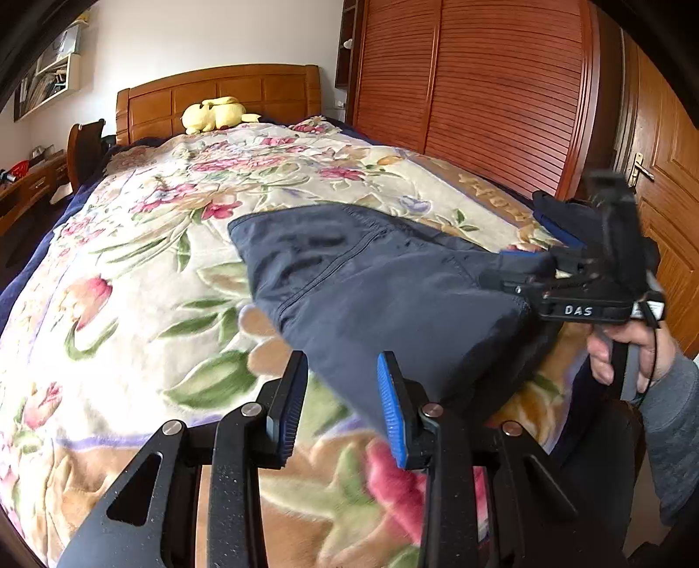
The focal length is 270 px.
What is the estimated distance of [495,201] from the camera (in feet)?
1.93

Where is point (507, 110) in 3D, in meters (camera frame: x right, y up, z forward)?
(0.555, 0.615, 0.618)

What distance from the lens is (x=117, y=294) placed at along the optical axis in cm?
29.2

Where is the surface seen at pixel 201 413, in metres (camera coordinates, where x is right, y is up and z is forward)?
(-0.121, -0.103, 0.192)

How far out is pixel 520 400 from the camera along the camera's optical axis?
20.3 centimetres

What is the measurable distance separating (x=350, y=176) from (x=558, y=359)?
0.65 metres

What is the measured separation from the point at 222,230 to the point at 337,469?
422 mm

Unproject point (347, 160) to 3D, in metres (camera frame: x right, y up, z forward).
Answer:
(0.018, 0.441, 0.814)

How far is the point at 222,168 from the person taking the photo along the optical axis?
0.76 metres

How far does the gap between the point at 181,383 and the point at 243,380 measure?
2.51 inches

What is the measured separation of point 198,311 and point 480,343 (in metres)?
0.29

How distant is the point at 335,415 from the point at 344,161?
31.43 inches

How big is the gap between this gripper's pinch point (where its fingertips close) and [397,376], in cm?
4.0

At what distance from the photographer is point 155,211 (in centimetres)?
49.9

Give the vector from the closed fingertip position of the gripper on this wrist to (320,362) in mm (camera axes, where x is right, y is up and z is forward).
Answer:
(-16, -17, 70)

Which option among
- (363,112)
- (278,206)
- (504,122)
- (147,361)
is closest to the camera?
(147,361)

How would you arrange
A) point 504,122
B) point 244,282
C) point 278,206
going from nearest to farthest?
1. point 244,282
2. point 278,206
3. point 504,122

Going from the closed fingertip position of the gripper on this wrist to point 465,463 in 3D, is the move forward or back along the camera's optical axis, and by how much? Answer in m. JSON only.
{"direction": "back", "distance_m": 0.077}

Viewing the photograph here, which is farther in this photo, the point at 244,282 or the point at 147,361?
the point at 244,282

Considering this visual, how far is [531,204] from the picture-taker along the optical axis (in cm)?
61.2

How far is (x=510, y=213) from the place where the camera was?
558mm

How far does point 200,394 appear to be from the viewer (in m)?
0.21

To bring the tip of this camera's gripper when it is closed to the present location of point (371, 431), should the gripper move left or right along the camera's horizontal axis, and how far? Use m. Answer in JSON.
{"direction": "right", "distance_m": 0.023}

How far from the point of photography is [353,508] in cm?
14.1

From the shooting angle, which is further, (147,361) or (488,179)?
(488,179)

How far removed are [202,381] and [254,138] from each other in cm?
127.8
